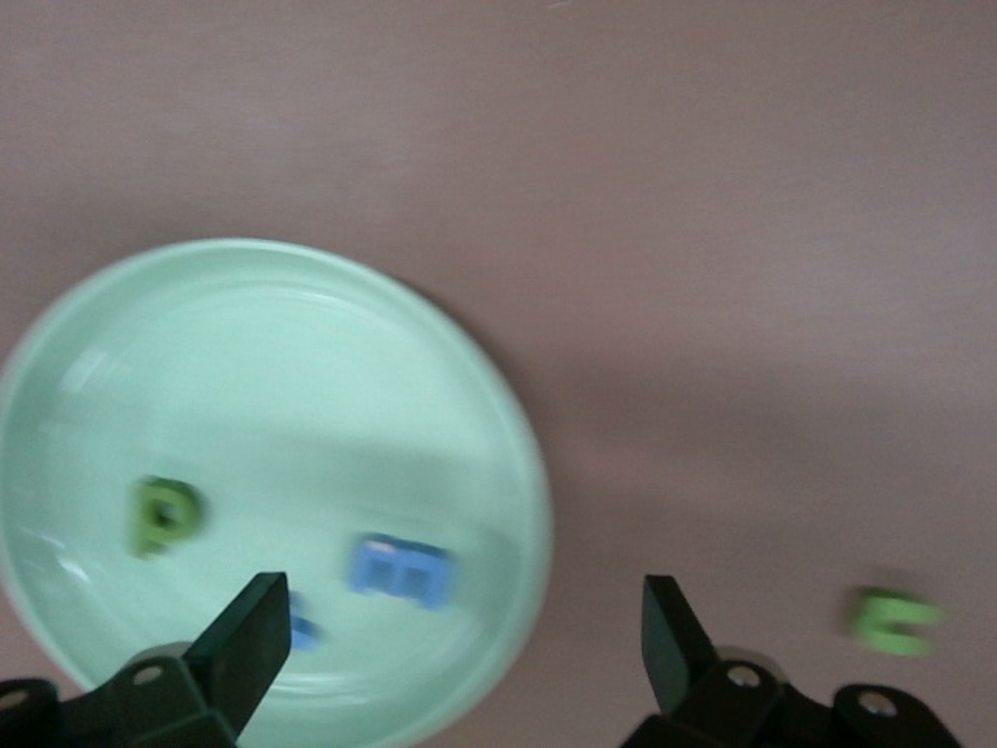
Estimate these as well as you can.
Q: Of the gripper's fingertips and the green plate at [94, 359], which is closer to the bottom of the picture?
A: the gripper's fingertips
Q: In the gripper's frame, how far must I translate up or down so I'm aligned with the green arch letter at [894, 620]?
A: down by 4.3 centimetres
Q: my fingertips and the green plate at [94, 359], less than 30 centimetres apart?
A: yep
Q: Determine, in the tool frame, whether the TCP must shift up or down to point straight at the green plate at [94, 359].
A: up
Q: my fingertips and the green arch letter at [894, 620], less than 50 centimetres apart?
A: yep
